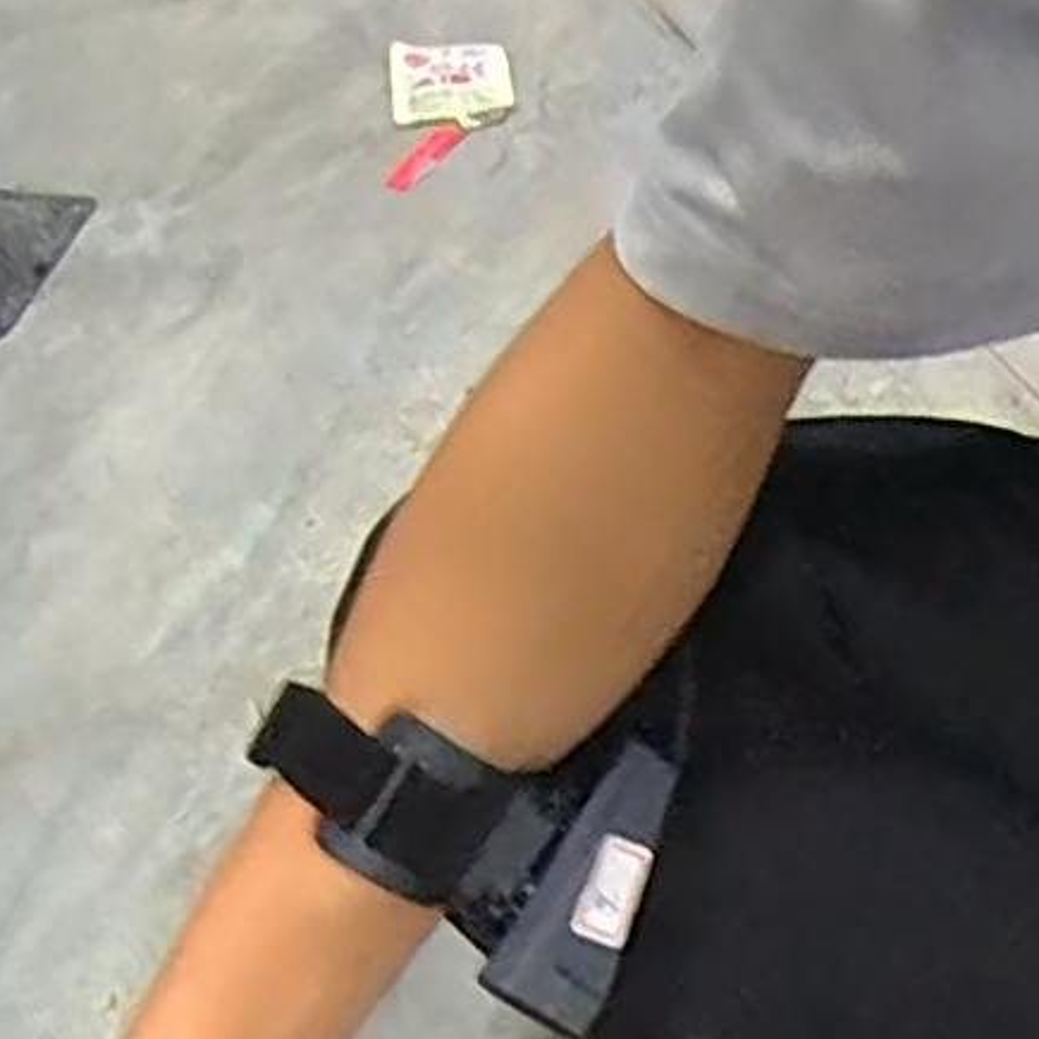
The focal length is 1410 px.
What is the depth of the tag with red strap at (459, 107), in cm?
103.2
